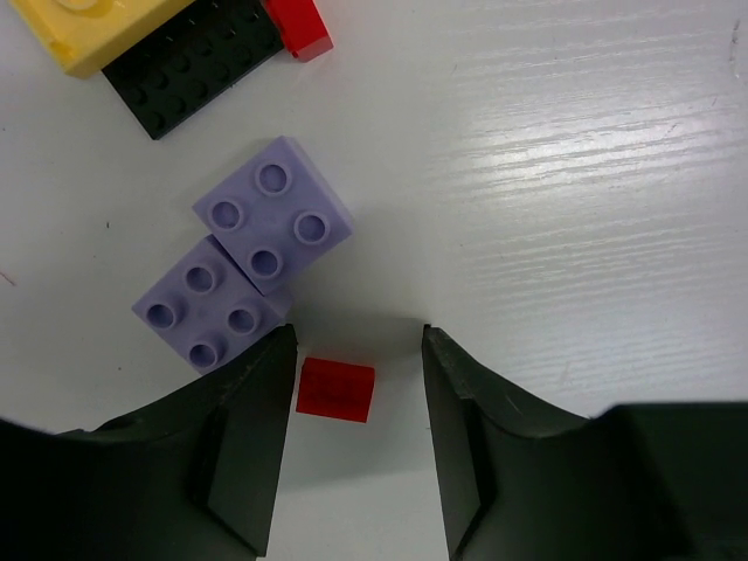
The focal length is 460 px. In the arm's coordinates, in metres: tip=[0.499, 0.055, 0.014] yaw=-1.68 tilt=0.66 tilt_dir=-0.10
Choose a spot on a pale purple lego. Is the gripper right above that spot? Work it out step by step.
Pale purple lego: at (212, 303)
Going straight down, the gripper lands at: (358, 335)
Offset right in the picture ≈ -0.040 m
Offset up in the picture ≈ 0.017 m
Picture right, in the arm's axes = (cos(yaw), sin(yaw)) = (cos(-1.68), sin(-1.68)) = (-0.109, -0.994)
Picture up, in the arm's axes = (-sin(yaw), cos(yaw)) = (0.994, -0.109)
Move = offset right * picture right + offset up * picture up = -0.040 * (-0.109, -0.994) + 0.017 * (0.994, -0.109) = (0.021, 0.038) m
Target = tip + move = (0.499, 0.055) + (0.021, 0.038) = (0.520, 0.093) m
Distance to move = sqrt(0.021^2 + 0.038^2) = 0.043 m
Lined up (within 0.02 m)? 0.043 >= 0.02, so no
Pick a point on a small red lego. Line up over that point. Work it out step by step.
Small red lego: at (337, 389)
Going straight down, the gripper lands at: (358, 335)
Offset right in the picture ≈ -0.007 m
Offset up in the picture ≈ -0.016 m
Picture right, in the arm's axes = (cos(yaw), sin(yaw)) = (cos(-1.68), sin(-1.68)) = (-0.109, -0.994)
Picture up, in the arm's axes = (-sin(yaw), cos(yaw)) = (0.994, -0.109)
Move = offset right * picture right + offset up * picture up = -0.007 * (-0.109, -0.994) + (-0.016) * (0.994, -0.109) = (-0.015, 0.009) m
Target = tip + move = (0.499, 0.055) + (-0.015, 0.009) = (0.484, 0.064) m
Distance to move = sqrt((-0.015)^2 + 0.009^2) = 0.017 m
Already lined up (within 0.02 m)? 0.017 < 0.02, so yes
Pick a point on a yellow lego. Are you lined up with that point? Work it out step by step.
Yellow lego: at (99, 23)
Going straight down, the gripper lands at: (358, 335)
Offset right in the picture ≈ -0.062 m
Offset up in the picture ≈ 0.090 m
Picture right, in the arm's axes = (cos(yaw), sin(yaw)) = (cos(-1.68), sin(-1.68)) = (-0.109, -0.994)
Picture up, in the arm's axes = (-sin(yaw), cos(yaw)) = (0.994, -0.109)
Move = offset right * picture right + offset up * picture up = -0.062 * (-0.109, -0.994) + 0.090 * (0.994, -0.109) = (0.096, 0.052) m
Target = tip + move = (0.499, 0.055) + (0.096, 0.052) = (0.595, 0.107) m
Distance to move = sqrt(0.096^2 + 0.052^2) = 0.109 m
Lined up (within 0.02 m)? 0.109 >= 0.02, so no
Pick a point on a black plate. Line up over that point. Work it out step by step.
Black plate: at (193, 63)
Going straight down, the gripper lands at: (358, 335)
Offset right in the picture ≈ -0.044 m
Offset up in the picture ≈ 0.083 m
Picture right, in the arm's axes = (cos(yaw), sin(yaw)) = (cos(-1.68), sin(-1.68)) = (-0.109, -0.994)
Picture up, in the arm's axes = (-sin(yaw), cos(yaw)) = (0.994, -0.109)
Move = offset right * picture right + offset up * picture up = -0.044 * (-0.109, -0.994) + 0.083 * (0.994, -0.109) = (0.087, 0.035) m
Target = tip + move = (0.499, 0.055) + (0.087, 0.035) = (0.586, 0.090) m
Distance to move = sqrt(0.087^2 + 0.035^2) = 0.094 m
Already lined up (within 0.02 m)? 0.094 >= 0.02, so no
